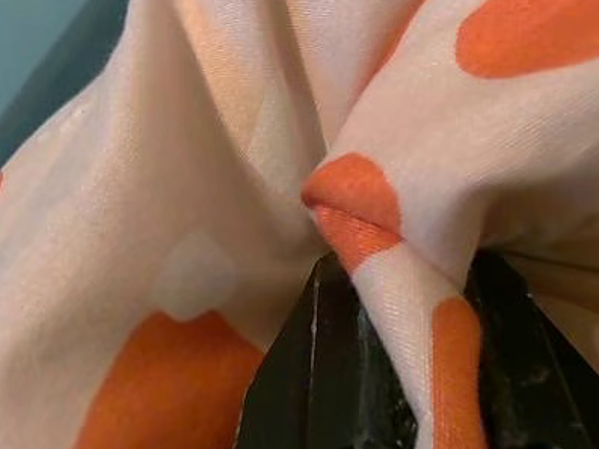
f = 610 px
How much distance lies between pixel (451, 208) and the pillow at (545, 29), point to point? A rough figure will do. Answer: Somewhere around 23 mm.
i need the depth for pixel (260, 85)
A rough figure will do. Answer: Around 92 mm.
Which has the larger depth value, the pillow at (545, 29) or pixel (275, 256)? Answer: The more distant is pixel (275, 256).
